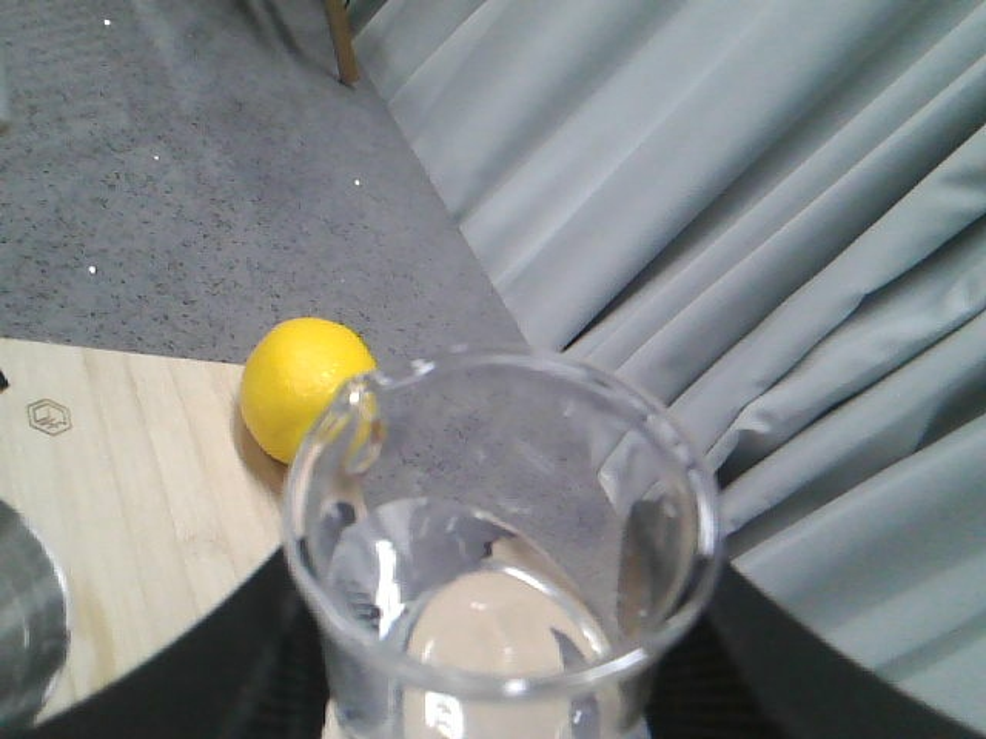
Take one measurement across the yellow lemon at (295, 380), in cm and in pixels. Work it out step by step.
Actual size: about 6.7 cm
Edge pixels: (250, 432), (345, 325)
Size in the image = sqrt((345 - 250)^2 + (432 - 325)^2) = 143 px
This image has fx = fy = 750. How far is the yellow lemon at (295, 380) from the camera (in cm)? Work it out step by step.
Distance from the camera = focal length * actual size / size in the image = 750 * 6.7 / 143 = 35.1 cm
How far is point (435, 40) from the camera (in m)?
0.832
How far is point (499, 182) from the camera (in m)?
0.793
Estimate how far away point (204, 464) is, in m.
0.340
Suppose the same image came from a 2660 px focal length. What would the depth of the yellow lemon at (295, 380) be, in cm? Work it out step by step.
Distance from the camera = focal length * actual size / size in the image = 2660 * 6.7 / 143 = 124.6 cm
